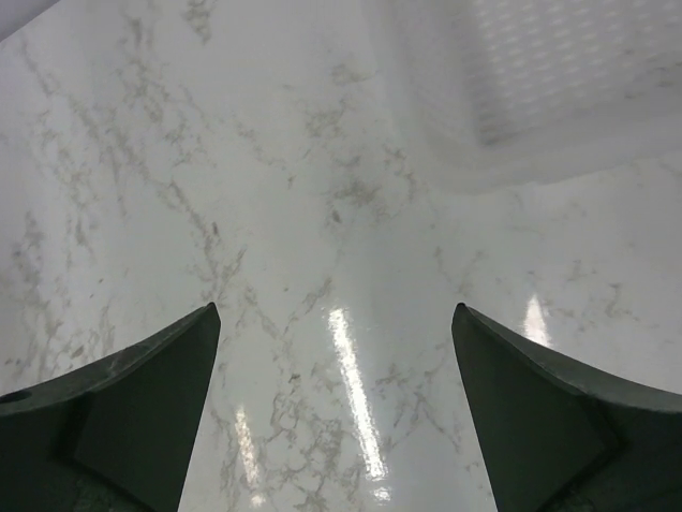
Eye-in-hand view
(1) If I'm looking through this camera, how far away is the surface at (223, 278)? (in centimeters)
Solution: 40.7 cm
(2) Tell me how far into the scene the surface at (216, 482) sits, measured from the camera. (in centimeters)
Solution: 41.4 cm
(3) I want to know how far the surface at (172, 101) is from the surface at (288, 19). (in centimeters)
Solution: 14.7 cm
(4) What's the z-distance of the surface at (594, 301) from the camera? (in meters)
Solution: 0.295 m
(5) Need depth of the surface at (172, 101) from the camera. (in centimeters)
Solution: 42.8 cm
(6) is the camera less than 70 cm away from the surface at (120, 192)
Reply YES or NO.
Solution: YES
